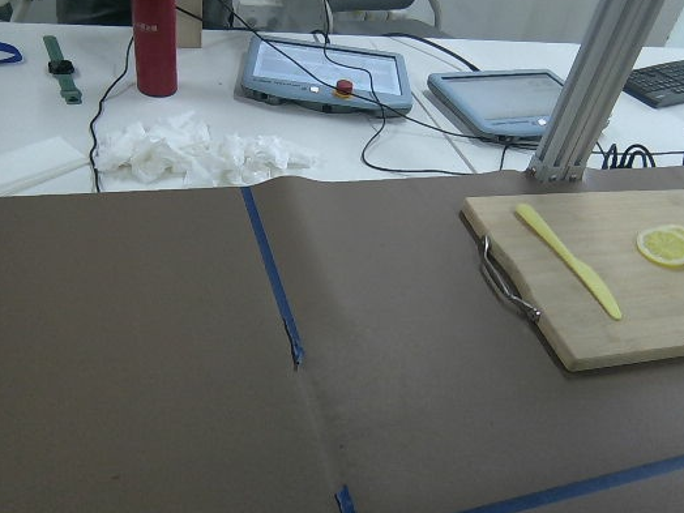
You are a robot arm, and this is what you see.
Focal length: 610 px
Along the viewing direction, how far away is pixel <577, 260>?
About 640 mm.

Tell me if pixel <546, 474> is farther away than pixel <490, 195>.
No.

What's the distance to pixel <69, 381> from the camera position?
About 456 mm.

distance from camera to pixel <683, 80>?
About 1466 mm.

distance from camera to pixel <255, 458>?
About 415 mm.

Estimate the distance between the camera and pixel <253, 50>.
About 1212 mm.

